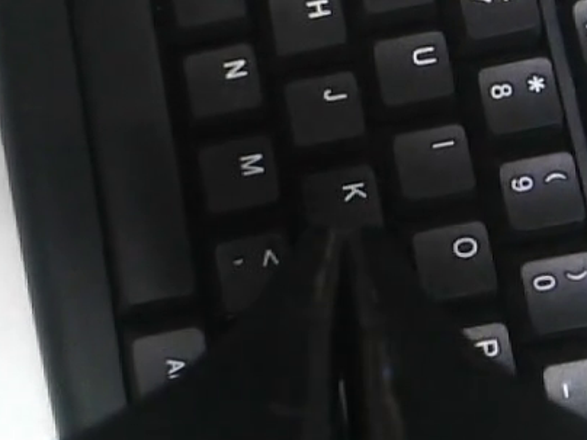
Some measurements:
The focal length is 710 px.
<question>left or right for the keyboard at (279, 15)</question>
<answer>Left.</answer>
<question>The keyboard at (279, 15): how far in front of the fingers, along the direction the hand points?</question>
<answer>4.1 centimeters.</answer>
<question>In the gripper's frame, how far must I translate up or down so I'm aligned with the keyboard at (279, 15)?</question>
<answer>Up: 4.3 centimeters.</answer>
